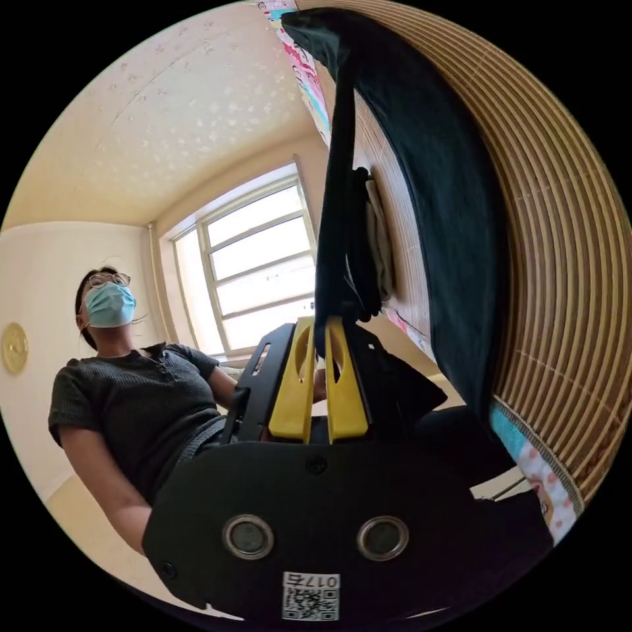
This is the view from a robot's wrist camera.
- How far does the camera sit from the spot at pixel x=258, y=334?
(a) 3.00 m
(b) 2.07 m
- (b)
